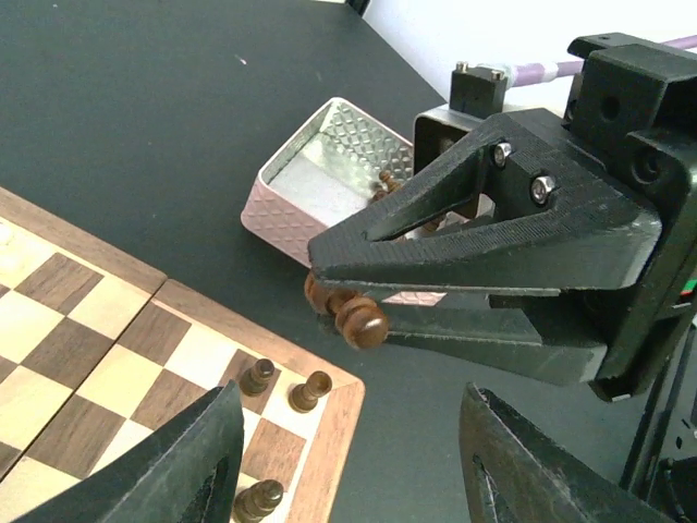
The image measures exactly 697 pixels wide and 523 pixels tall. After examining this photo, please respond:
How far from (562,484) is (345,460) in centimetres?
23.7

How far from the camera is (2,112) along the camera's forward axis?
30.6cm

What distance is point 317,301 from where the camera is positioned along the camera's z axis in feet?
0.392

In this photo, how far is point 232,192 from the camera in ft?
1.173

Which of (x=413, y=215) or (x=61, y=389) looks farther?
(x=61, y=389)

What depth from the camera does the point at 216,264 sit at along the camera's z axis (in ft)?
1.019

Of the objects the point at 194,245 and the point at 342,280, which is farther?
the point at 194,245

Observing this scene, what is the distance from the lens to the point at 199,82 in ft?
1.393

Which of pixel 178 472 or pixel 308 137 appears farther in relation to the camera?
pixel 308 137

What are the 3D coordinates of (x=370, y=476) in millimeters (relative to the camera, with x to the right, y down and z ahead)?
(13, 135, 271)

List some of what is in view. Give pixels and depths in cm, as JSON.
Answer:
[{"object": "board", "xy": [76, 316], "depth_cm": 22.5}]

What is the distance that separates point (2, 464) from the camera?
179 mm

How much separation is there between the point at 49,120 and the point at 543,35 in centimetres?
60.3

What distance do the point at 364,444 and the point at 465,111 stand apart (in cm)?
21.2

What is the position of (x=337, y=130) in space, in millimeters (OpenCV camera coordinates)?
(-14, -140, 447)

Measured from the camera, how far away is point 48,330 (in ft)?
0.706

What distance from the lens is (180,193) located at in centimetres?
33.4

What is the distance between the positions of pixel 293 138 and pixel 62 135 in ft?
0.570
